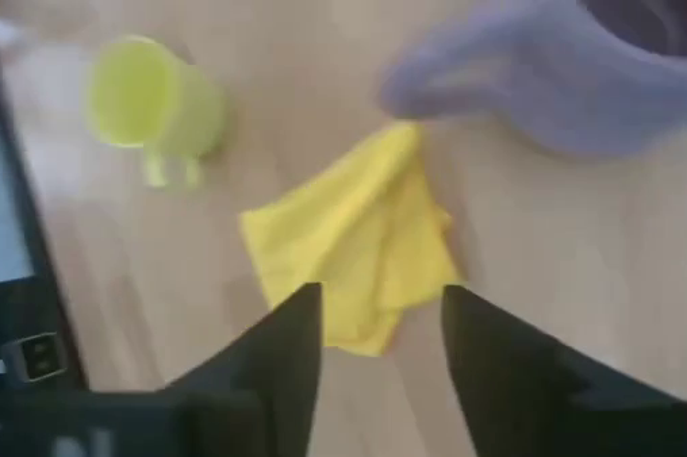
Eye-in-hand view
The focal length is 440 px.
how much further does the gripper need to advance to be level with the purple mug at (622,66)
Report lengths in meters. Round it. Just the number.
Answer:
0.02
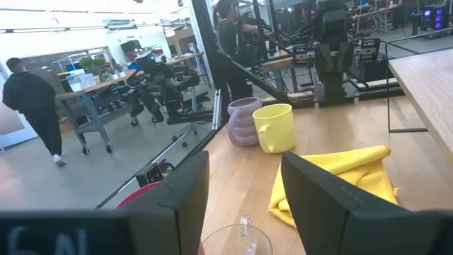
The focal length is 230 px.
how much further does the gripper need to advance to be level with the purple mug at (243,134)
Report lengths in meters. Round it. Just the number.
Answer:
0.42
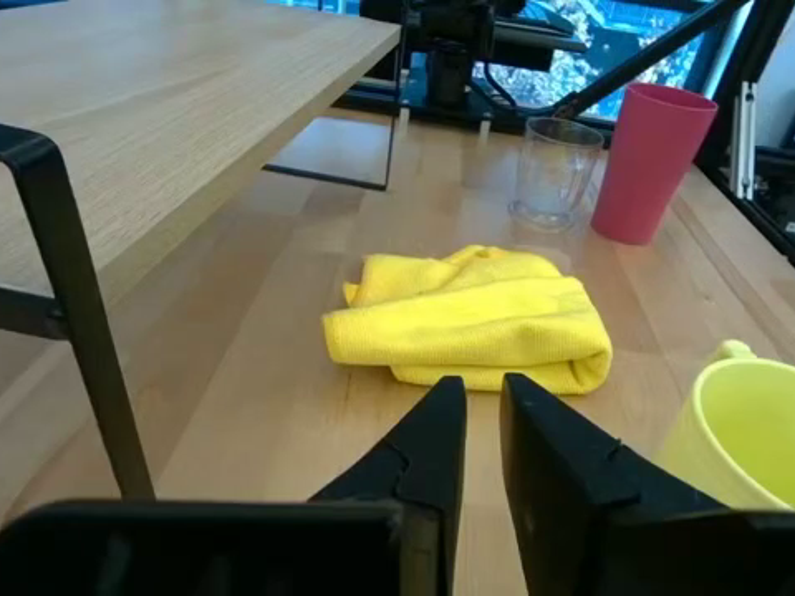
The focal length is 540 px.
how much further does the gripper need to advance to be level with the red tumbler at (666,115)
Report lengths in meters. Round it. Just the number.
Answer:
0.36
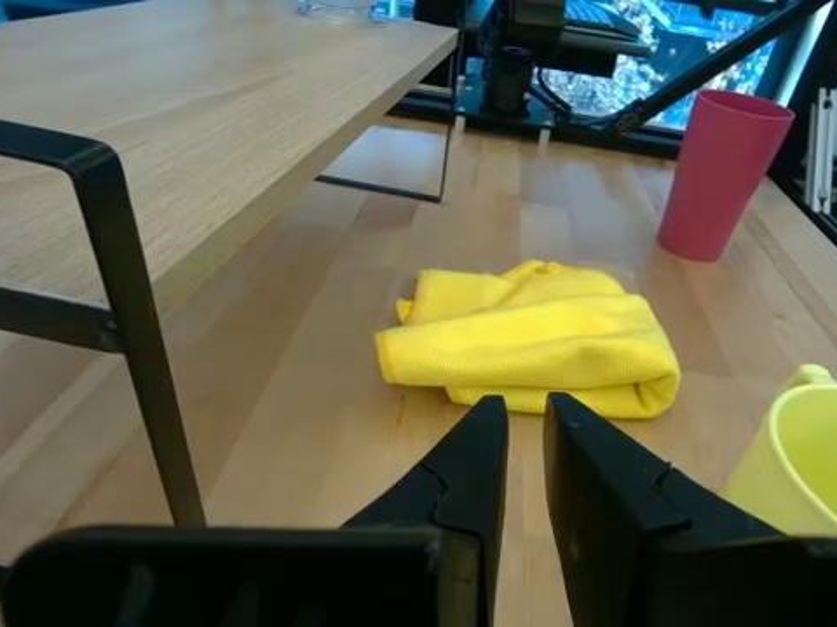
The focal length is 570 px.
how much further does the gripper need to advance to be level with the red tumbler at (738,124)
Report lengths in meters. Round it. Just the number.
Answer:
0.36
